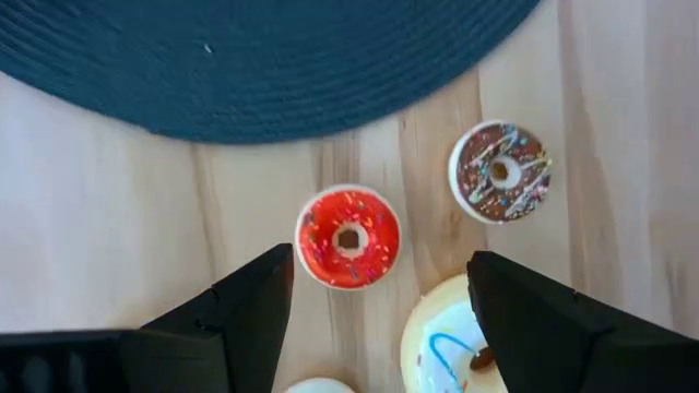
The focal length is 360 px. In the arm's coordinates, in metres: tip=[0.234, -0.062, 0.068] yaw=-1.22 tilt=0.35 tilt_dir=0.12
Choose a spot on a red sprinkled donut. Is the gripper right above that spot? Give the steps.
Red sprinkled donut: at (350, 237)
Where the gripper would land: (365, 241)
Offset right in the image ≈ -0.007 m
Offset up in the image ≈ 0.001 m
Image right, in the arm's axes = (cos(yaw), sin(yaw)) = (cos(-1.22), sin(-1.22)) = (0.344, -0.939)
Image up, in the arm's axes = (-sin(yaw), cos(yaw)) = (0.939, 0.344)
Move = offset right × image right + offset up × image up = -0.007 × (0.344, -0.939) + 0.001 × (0.939, 0.344) = (-0.001, 0.007) m
Goal = tip + move = (0.234, -0.062) + (-0.001, 0.007) = (0.233, -0.055) m
Length of the move = √((-0.001)² + 0.007²) = 0.007 m
Lined up (within 0.02 m)? 0.007 < 0.02, so yes
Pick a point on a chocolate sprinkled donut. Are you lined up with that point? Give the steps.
Chocolate sprinkled donut: at (502, 171)
Where the gripper would land: (365, 241)
Offset right in the image ≈ 0.067 m
Offset up in the image ≈ 0.032 m
Image right, in the arm's axes = (cos(yaw), sin(yaw)) = (cos(-1.22), sin(-1.22)) = (0.344, -0.939)
Image up, in the arm's axes = (-sin(yaw), cos(yaw)) = (0.939, 0.344)
Move = offset right × image right + offset up × image up = 0.067 × (0.344, -0.939) + 0.032 × (0.939, 0.344) = (0.053, -0.052) m
Goal = tip + move = (0.234, -0.062) + (0.053, -0.052) = (0.287, -0.114) m
Length of the move = √(0.053² + (-0.052)²) = 0.074 m
Lined up (within 0.02 m)? 0.074 ≥ 0.02, so no
